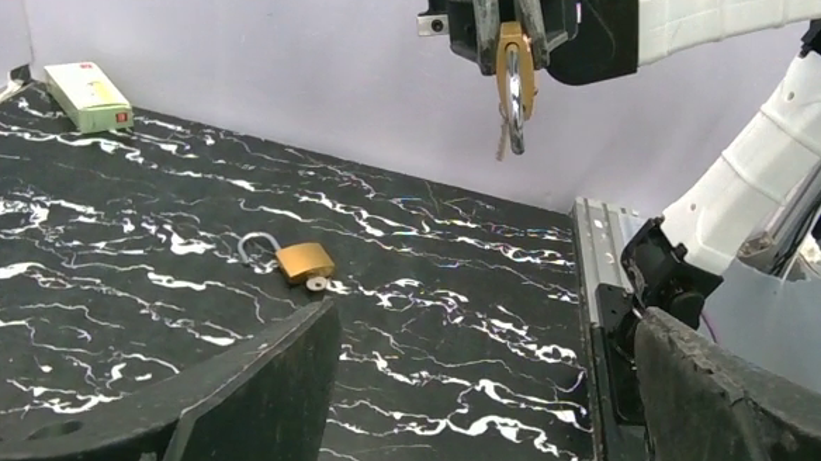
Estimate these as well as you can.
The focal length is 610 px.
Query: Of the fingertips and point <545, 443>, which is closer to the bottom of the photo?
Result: point <545, 443>
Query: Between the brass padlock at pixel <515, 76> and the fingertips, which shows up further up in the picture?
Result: the brass padlock at pixel <515, 76>
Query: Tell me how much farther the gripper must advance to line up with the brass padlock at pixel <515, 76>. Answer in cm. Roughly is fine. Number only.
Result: 10
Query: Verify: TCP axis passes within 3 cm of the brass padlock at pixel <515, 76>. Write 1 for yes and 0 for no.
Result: 1
